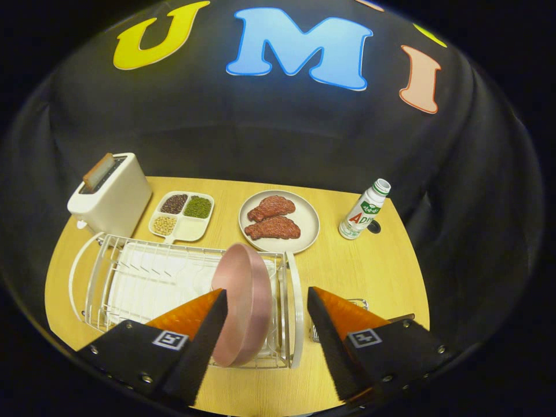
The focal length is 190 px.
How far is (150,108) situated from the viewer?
14.13 inches

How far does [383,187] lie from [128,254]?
58.6cm

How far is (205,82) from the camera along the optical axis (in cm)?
33.5

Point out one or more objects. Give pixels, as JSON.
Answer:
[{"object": "wire basket", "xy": [356, 302]}, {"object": "white wire dish rack", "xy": [147, 284]}, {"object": "plate", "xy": [244, 304]}]

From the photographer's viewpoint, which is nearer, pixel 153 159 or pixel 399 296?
pixel 399 296

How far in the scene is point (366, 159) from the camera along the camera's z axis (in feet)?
1.737

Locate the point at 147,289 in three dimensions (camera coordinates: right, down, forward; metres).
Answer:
(-0.266, 0.188, 0.286)

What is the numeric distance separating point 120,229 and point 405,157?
2.804 ft

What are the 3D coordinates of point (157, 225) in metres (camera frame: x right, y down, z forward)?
(-0.293, 0.044, 0.396)

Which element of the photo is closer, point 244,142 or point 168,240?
point 168,240

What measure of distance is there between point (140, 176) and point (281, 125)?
39.8 centimetres

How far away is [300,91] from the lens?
14.63 inches

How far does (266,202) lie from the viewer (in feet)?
1.604

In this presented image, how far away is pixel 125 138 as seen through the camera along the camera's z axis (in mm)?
413

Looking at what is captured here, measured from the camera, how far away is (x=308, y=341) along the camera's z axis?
0.266 m

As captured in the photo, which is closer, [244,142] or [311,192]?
[244,142]

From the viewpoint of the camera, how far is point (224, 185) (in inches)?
21.86

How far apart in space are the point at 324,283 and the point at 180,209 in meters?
0.400
